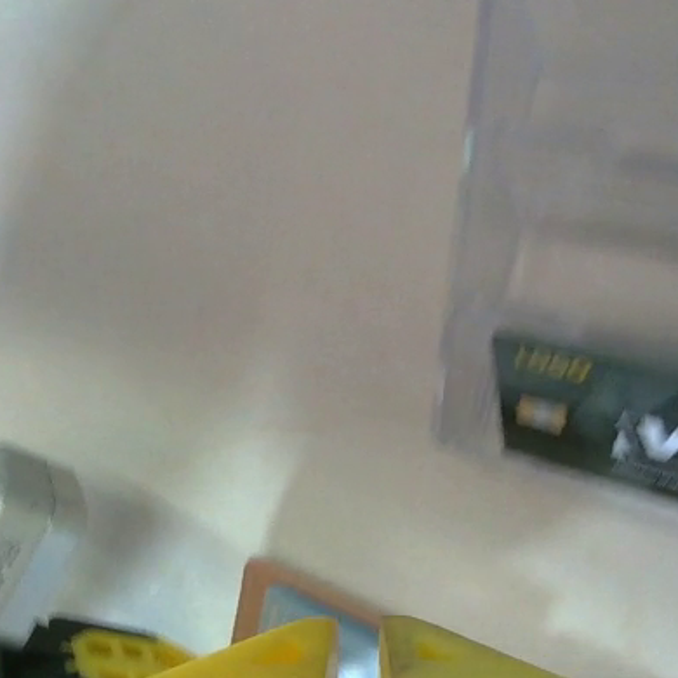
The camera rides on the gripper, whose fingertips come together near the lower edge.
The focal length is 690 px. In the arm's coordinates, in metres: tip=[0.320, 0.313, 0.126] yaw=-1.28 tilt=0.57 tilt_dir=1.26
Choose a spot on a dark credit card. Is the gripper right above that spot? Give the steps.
Dark credit card: pixel (666, 456)
Where the gripper would land: (544, 475)
Error right in the picture ≈ 0.032 m
Error up in the picture ≈ 0.015 m
Picture right, in the arm's axes = (cos(yaw), sin(yaw)) = (cos(-1.28), sin(-1.28)) = (0.287, -0.958)
Picture up, in the arm's axes = (-sin(yaw), cos(yaw)) = (0.958, 0.287)
Move = error right × picture right + error up × picture up = 0.032 × (0.287, -0.958) + 0.015 × (0.958, 0.287) = (0.024, -0.026) m
New position = tip + move = (0.320, 0.313) + (0.024, -0.026) = (0.344, 0.287) m
Distance to move = √(0.024² + (-0.026)²) = 0.035 m
Lined up (within 0.02 m)? 0.035 ≥ 0.02, so no
